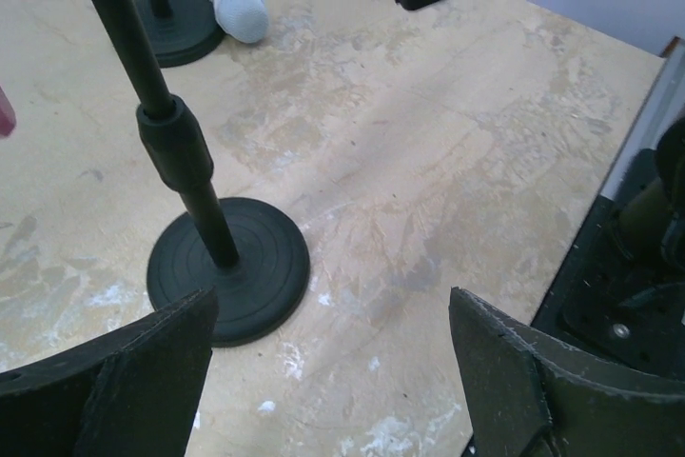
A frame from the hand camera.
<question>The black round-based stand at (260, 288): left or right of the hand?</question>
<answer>Left.</answer>
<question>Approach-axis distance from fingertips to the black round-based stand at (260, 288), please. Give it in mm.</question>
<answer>~71 millimetres.</answer>
